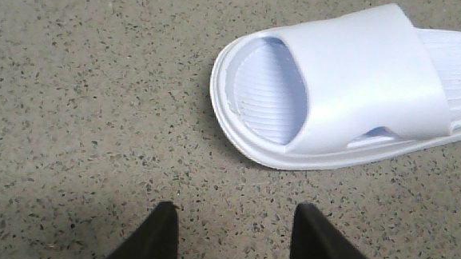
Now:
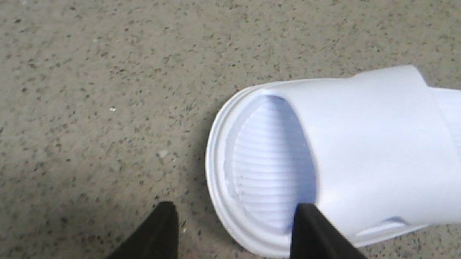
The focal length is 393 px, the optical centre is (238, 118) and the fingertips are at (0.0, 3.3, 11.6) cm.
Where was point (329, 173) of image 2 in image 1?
[318, 91]
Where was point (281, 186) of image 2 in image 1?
[279, 112]
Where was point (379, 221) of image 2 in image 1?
[366, 130]
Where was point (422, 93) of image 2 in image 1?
[405, 29]
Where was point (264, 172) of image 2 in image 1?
[263, 101]
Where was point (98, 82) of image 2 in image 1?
[116, 36]
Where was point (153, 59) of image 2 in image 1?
[162, 17]
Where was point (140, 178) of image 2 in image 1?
[156, 111]
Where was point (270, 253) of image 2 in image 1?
[272, 162]
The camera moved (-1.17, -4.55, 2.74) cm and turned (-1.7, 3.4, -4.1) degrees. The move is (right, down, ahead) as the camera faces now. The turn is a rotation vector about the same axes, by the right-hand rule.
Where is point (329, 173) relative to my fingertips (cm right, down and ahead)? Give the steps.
Match in image 1: (318, 91)
Lens distortion: small
Without the rotation = (318, 91) rotated by (1.7, -3.4, 4.1) degrees = (296, 85)
Shift in y = 85 − 173 = -88 px
Pixels from centre = 85 − 118 = -33 px
Depth = (focal length × move down − pixels from centre × move ahead) ÷ shift = (393 × (-4.55) − (-33) × 2.74) ÷ (-88) = (-1788.15 − (-90.42)) ÷ (-88) = -1697.73 ÷ (-88) = 19.3 cm
Right of the camera = (x − centre x) × depth ÷ focal length = (329 − 238) × 19.3 ÷ 393 = 4.5 cm
Down from the camera = (y − centre y) × depth ÷ focal length = (173 − 118) × 19.3 ÷ 393 = 2.7 cm
Offset = (right, down, depth) − fingertips = (4.5, 2.7, 19.3) − (0.0, 3.3, 11.6) = (4.5, -0.6, 7.7) cm
Between the fingers? no
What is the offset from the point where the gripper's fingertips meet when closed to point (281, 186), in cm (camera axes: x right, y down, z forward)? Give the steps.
Match in image 1: (279, 112)
Lens distortion: small
Without the rotation = (279, 112) rotated by (1.7, -3.4, 4.1) degrees = (256, 102)
Shift in y = 102 − 186 = -84 px
Pixels from centre = 102 − 118 = -16 px
Depth = (focal length × move down − pixels from centre × move ahead) ÷ shift = (393 × (-4.55) − (-16) × 2.74) ÷ (-84) = (-1788.15 − (-43.84)) ÷ (-84) = -1744.31 ÷ (-84) = 20.8 cm
Right of the camera = (x − centre x) × depth ÷ focal length = (281 − 238) × 20.8 ÷ 393 = 2.3 cm
Down from the camera = (y − centre y) × depth ÷ focal length = (186 − 118) × 20.8 ÷ 393 = 3.6 cm
Offset = (right, down, depth) − fingertips = (2.3, 3.6, 20.8) − (0.0, 3.3, 11.6) = (2.3, 0.3, 9.2) cm
Between the fingers? no
